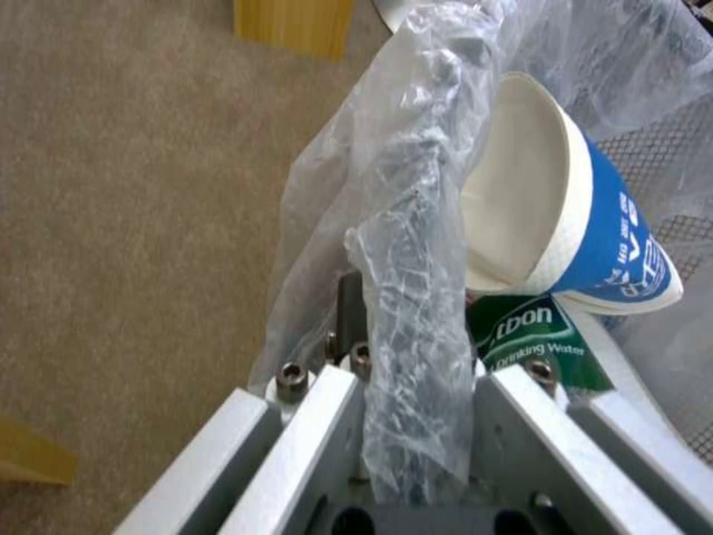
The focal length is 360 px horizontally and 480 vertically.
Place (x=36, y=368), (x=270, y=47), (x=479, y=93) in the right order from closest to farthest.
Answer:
(x=479, y=93)
(x=36, y=368)
(x=270, y=47)

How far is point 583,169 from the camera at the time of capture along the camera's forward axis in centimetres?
10.9

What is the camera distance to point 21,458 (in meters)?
0.321

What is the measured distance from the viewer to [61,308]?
47.7cm

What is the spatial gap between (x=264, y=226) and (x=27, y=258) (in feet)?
1.065

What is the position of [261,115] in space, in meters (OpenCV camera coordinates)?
(-0.181, -0.226, 0.709)

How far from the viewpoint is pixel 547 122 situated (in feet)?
0.372

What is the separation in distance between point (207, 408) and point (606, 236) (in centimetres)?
47.6

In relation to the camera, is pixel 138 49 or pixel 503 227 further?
pixel 138 49

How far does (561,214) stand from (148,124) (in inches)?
28.01

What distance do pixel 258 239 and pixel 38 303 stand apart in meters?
0.295

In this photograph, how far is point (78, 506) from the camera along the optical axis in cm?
40.2

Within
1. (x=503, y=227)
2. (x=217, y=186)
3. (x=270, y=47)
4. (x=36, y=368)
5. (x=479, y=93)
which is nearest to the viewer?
(x=479, y=93)

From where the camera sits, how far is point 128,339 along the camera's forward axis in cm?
48.3

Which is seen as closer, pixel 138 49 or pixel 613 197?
pixel 613 197

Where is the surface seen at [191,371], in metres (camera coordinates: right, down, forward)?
(-0.220, 0.104, 0.489)

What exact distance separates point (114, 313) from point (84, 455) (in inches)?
5.43

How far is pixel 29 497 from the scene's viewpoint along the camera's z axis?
1.295 ft

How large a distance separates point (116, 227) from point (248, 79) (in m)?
0.338

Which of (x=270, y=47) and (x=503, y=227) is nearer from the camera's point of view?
(x=503, y=227)

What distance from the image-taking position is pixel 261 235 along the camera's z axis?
606 mm

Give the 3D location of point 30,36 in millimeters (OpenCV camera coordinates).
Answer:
(-593, -319, 660)

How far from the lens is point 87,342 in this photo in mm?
469
